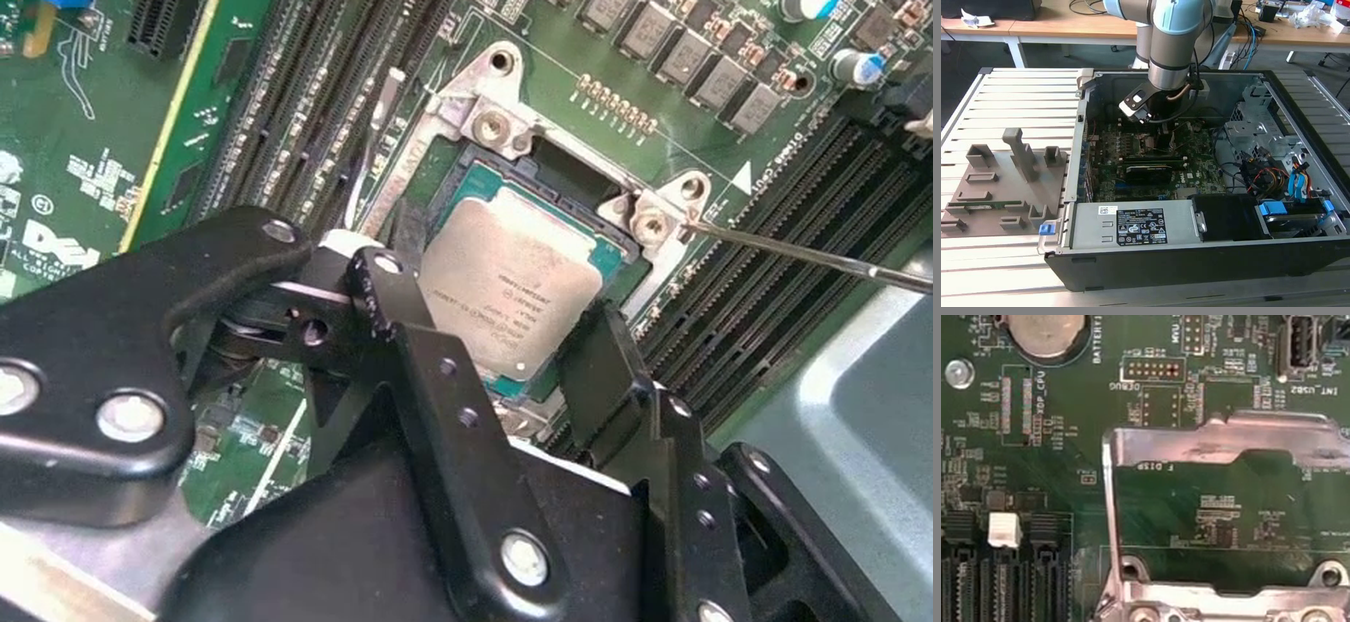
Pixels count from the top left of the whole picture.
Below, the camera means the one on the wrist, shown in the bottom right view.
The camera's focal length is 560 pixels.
Query: what depth is the spot at pixel x=1227, y=389 at
(in m) Round it. Format: JSON
Result: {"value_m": 0.16}
Query: Estimate depth: the green motherboard at x=1213, y=322. (in m) Round it. Format: JSON
Result: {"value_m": 0.16}
Query: Could you tell me how far apart the spot at pixel x=1346, y=482 and the green motherboard at x=1213, y=322 really are (m)? Round it. Format: JSON
Result: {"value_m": 0.06}
Query: Give the depth of the spot at pixel x=1348, y=410 relative to the camera. (in m) Round it. Format: JSON
Result: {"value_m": 0.15}
